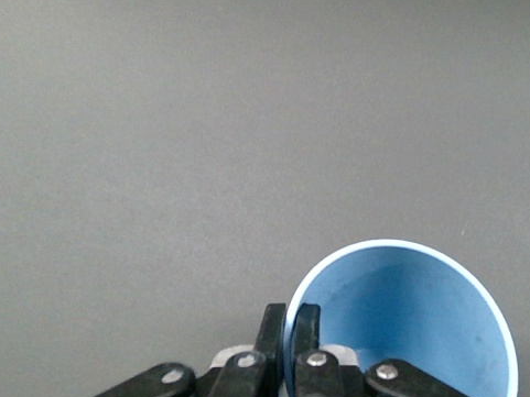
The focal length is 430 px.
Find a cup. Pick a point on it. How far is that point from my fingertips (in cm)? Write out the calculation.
Where the fingertips would meet: pixel (293, 348), depth ≈ 16.4 cm
Cup: pixel (395, 298), depth ≈ 19.1 cm
Forward = object depth - fingertip depth = 19.1 - 16.4 = 2.7 cm
Right of the fingertips ≈ 4.3 cm
Down from the fingertips ≈ -1.2 cm
Distance = √(forward² + right² + down²) = √(2.7² + 4.3² + (-1.2)²) = 5.2 cm
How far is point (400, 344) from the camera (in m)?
0.208
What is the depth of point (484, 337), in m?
0.158
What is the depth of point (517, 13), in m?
0.314
